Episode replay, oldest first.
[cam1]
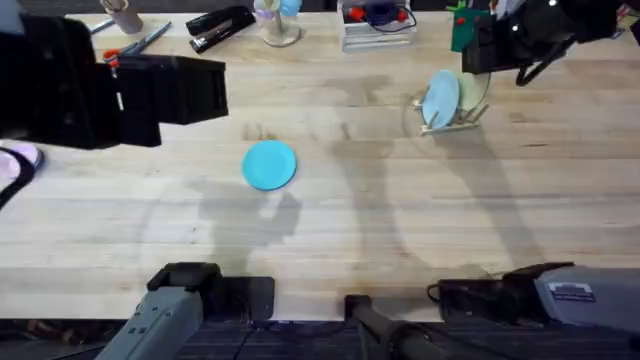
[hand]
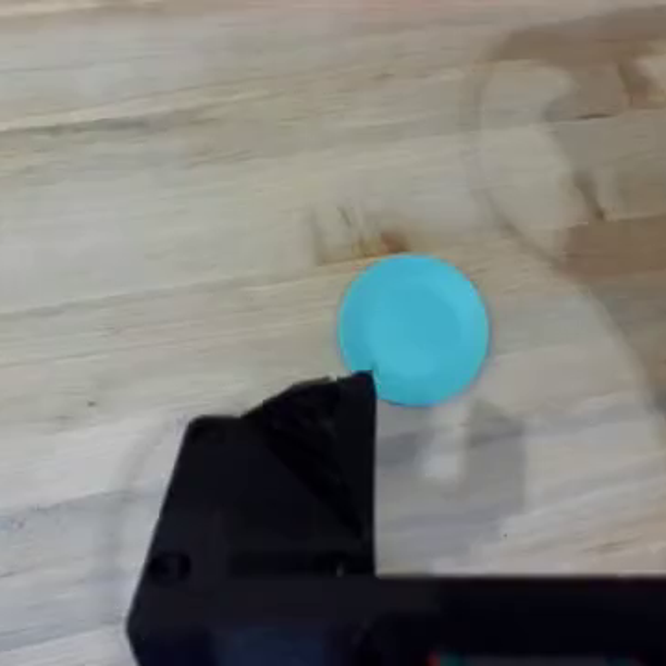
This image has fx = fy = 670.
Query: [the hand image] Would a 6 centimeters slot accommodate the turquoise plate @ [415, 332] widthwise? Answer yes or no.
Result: no
